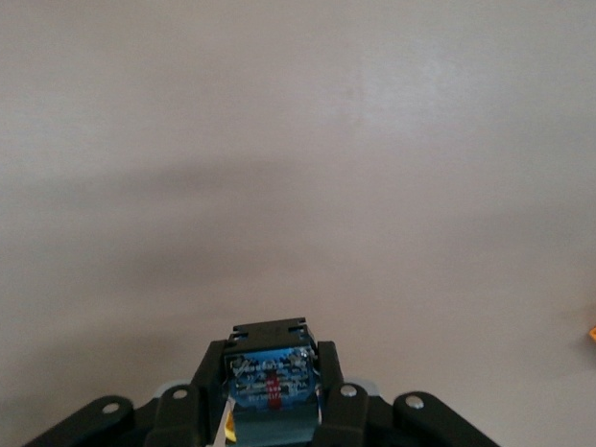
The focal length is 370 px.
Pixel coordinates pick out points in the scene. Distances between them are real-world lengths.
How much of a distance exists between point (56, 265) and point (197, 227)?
0.554 ft

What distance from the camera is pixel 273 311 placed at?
43.7cm

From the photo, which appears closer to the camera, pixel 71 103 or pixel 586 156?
pixel 71 103

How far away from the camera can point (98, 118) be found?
0.381m

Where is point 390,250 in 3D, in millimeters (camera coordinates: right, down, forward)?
(105, 31, 422)

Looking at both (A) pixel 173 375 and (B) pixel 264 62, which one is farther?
(A) pixel 173 375

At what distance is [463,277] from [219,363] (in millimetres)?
367

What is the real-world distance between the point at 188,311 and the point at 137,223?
11.7cm

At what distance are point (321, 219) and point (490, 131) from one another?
202mm

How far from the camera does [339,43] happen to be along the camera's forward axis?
1.210 ft

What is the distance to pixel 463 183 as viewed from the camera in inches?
15.96

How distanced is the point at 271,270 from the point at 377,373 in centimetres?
18.9

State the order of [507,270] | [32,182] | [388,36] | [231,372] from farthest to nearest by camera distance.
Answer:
[507,270] → [32,182] → [388,36] → [231,372]

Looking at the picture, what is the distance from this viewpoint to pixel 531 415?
479mm

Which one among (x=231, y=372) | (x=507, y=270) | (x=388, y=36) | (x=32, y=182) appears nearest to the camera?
(x=231, y=372)

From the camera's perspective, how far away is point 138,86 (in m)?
0.375

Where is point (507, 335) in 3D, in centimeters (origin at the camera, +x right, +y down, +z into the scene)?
(25.6, 13.7, 45.1)

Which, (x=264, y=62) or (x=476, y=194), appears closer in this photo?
(x=264, y=62)

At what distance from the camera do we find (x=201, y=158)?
394 millimetres

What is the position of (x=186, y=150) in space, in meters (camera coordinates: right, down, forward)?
(-0.117, -0.077, 0.391)

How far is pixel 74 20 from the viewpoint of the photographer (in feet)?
1.176

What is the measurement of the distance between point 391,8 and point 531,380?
18.51 inches

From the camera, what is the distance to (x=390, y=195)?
16.03 inches
